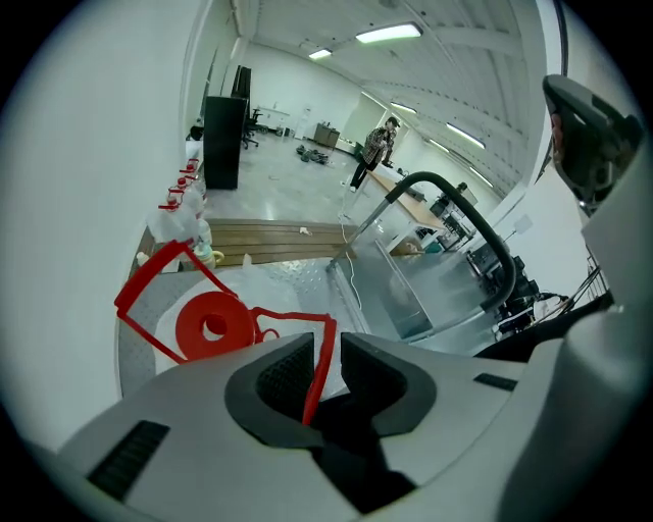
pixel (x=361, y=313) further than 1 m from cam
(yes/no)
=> No
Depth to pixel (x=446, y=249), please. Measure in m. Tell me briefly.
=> Somewhere near 2.76 m.
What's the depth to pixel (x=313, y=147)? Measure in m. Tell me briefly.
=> Depth: 4.56 m.
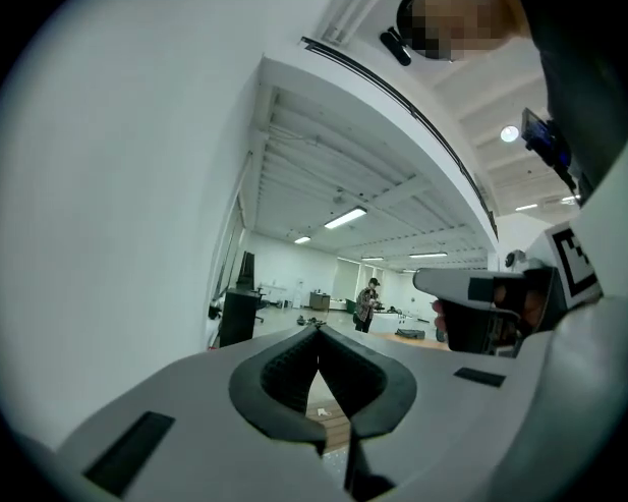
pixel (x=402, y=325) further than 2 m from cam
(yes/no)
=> Yes
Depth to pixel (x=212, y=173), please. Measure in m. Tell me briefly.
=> Somewhere near 0.82 m.
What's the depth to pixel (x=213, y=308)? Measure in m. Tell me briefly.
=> Depth: 2.32 m.
